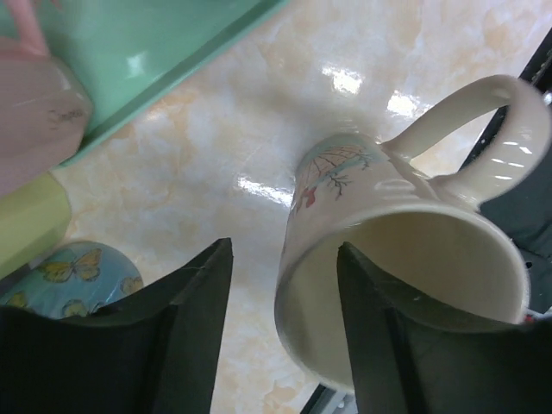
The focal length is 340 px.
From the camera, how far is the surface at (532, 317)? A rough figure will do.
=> 28 centimetres
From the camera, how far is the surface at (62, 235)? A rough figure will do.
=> 27 centimetres
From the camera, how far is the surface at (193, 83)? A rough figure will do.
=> 22 centimetres
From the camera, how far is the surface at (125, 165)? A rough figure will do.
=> 25 centimetres
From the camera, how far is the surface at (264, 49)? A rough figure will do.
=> 21 centimetres
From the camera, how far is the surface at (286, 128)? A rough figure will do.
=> 23 centimetres
